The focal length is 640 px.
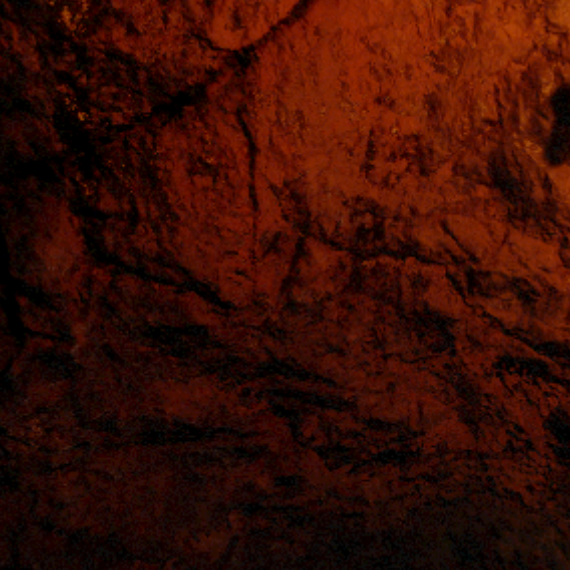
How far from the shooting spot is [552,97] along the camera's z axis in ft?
7.95

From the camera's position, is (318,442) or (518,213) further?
(318,442)

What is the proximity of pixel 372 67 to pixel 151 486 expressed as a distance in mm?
1777

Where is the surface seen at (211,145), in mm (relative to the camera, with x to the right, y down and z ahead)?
(-217, -438, 2155)

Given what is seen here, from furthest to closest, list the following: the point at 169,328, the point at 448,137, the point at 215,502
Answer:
the point at 215,502
the point at 448,137
the point at 169,328

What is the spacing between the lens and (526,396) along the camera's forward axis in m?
2.78

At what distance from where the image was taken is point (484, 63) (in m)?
2.44

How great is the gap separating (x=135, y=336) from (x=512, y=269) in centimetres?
152

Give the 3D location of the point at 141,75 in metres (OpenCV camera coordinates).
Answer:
(-0.42, -0.63, 2.11)

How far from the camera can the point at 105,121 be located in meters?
2.12

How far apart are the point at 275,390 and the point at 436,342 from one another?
73 centimetres

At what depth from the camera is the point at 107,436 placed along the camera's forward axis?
2.44m

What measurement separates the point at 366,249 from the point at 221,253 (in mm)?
614

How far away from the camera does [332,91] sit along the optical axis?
7.56 ft

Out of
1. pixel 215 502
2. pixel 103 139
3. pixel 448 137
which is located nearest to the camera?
pixel 103 139

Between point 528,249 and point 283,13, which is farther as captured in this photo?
point 528,249

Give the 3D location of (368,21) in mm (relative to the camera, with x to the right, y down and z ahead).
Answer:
(310, -931, 2332)

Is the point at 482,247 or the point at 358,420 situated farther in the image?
the point at 358,420

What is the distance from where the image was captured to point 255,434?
2.70m

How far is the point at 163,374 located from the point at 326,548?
1.16 meters

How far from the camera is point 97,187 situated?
2148 mm

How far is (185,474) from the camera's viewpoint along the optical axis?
2.60 metres

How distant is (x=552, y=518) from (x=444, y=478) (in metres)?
0.53
